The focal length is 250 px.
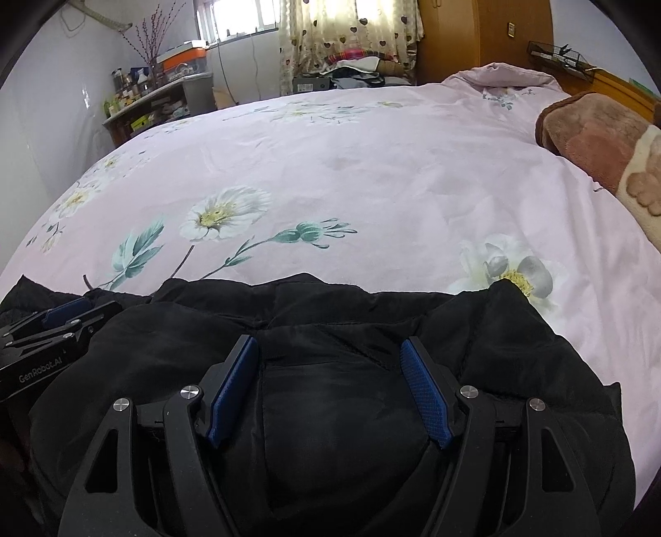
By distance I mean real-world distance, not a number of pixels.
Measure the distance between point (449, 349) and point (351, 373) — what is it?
52mm

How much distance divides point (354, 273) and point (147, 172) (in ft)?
1.524

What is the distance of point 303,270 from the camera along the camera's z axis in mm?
182

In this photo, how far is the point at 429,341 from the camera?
125 mm

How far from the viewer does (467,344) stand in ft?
0.374

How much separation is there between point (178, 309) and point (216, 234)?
0.360 ft

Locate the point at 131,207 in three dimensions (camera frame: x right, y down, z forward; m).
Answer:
(-0.295, -0.105, 0.288)

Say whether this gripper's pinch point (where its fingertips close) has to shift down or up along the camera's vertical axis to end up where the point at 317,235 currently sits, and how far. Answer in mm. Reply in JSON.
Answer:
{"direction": "up", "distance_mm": 70}

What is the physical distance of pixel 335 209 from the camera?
0.732 feet

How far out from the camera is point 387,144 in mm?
307

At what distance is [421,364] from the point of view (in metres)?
0.090

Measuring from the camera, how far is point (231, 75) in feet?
4.104

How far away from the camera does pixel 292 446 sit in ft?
0.265

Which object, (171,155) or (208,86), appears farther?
(208,86)

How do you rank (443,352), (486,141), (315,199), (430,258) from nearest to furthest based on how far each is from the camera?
(443,352)
(430,258)
(315,199)
(486,141)

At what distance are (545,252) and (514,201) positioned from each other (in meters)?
0.079

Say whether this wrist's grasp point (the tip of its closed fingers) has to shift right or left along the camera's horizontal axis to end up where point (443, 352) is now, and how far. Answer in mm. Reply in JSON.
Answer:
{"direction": "right", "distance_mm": 58}

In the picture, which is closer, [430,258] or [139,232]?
[430,258]

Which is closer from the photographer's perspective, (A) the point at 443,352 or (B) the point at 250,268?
(A) the point at 443,352

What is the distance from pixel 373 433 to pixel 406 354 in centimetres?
3.8

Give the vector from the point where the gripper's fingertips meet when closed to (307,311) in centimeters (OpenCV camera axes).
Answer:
(-1.2, -1.9, 0.4)

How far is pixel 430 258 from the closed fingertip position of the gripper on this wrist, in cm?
10.0

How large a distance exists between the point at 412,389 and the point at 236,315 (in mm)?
102

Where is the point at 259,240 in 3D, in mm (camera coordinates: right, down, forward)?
(-58, -31, 207)

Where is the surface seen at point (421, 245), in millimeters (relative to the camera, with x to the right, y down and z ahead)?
(71, -25, 184)

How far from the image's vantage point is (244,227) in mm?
222

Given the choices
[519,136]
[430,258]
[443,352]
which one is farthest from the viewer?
[519,136]
